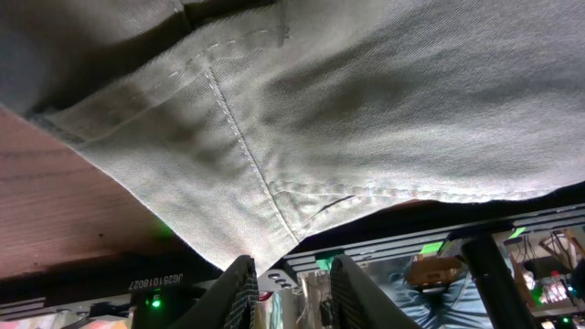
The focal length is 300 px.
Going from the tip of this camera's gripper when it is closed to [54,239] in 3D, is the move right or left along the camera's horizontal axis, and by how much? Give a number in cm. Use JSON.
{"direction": "left", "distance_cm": 16.1}

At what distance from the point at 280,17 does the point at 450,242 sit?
0.694ft

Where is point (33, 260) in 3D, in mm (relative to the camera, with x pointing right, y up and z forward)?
(-200, -73, 224)

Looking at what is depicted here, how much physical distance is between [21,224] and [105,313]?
11.7 centimetres

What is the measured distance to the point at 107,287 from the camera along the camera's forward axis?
23.0 cm

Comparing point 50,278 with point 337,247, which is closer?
point 337,247

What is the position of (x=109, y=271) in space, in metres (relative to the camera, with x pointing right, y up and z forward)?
(-0.154, -0.088, 0.243)

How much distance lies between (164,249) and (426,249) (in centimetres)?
20.9

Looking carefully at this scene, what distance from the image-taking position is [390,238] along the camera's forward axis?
21.2cm

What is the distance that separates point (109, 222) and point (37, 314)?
0.16 m

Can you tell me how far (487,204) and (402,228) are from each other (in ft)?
0.20

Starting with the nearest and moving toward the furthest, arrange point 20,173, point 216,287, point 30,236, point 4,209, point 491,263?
point 216,287, point 20,173, point 4,209, point 30,236, point 491,263

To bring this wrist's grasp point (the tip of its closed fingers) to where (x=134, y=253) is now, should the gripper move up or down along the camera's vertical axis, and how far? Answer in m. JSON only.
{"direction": "down", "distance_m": 0.037}

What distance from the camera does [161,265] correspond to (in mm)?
235

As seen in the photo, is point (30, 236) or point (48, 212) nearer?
point (48, 212)

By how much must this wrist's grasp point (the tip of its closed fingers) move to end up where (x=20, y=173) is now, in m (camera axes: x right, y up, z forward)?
(-0.125, 0.030, 0.040)

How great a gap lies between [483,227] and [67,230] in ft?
0.93

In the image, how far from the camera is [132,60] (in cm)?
8.5

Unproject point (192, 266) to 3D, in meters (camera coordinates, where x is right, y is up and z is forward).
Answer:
(-0.079, -0.078, 0.228)

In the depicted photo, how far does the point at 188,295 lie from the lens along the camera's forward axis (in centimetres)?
23.6

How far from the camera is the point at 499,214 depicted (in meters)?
0.20

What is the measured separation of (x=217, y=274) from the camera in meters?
0.22

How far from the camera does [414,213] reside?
21.5cm

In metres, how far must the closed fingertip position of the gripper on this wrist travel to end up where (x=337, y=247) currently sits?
0.12

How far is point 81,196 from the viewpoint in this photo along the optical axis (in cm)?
15.7

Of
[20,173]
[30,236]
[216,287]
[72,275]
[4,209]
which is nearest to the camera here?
[216,287]

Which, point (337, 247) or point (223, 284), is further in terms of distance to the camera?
point (337, 247)
